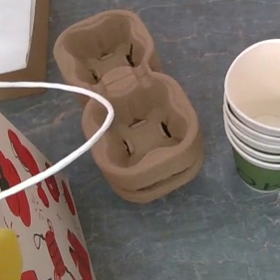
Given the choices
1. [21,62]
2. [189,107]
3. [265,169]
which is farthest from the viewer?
[21,62]

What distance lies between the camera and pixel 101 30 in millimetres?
460

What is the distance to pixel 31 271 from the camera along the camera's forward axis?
259 millimetres

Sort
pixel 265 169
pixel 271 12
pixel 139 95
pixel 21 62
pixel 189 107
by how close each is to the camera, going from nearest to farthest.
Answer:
pixel 265 169 → pixel 189 107 → pixel 139 95 → pixel 21 62 → pixel 271 12

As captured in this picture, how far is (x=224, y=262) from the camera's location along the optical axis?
0.409 metres

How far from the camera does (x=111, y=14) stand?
45.5 cm

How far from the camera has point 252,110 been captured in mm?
337

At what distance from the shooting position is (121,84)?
40.4 centimetres

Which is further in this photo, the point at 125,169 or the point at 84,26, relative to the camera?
the point at 84,26

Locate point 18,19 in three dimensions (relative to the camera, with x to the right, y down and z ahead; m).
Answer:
(-0.169, -0.169, 0.549)

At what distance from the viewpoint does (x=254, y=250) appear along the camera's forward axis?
40.7cm

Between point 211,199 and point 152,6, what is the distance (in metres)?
0.322

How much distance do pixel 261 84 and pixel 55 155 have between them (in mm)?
282

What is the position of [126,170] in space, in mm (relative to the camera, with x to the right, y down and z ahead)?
(-12, 27, 358)

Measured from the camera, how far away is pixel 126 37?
18.56 inches

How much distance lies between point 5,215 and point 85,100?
0.650 ft

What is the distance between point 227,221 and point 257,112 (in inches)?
5.59

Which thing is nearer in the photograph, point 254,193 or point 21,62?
point 254,193

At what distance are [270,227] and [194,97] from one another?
0.188m

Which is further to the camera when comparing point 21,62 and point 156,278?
point 21,62

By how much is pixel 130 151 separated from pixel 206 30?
0.249m

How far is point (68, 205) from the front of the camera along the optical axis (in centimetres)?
44.0

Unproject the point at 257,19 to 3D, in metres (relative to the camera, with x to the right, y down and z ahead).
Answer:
(0.173, -0.177, 0.545)
